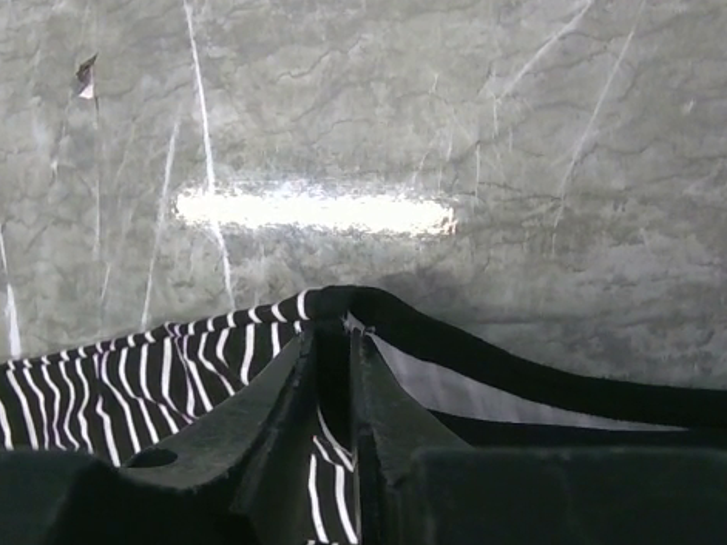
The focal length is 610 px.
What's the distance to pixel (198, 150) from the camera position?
20.0 centimeters
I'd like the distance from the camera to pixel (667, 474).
3.3 centimeters
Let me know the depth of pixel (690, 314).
16.1 centimeters
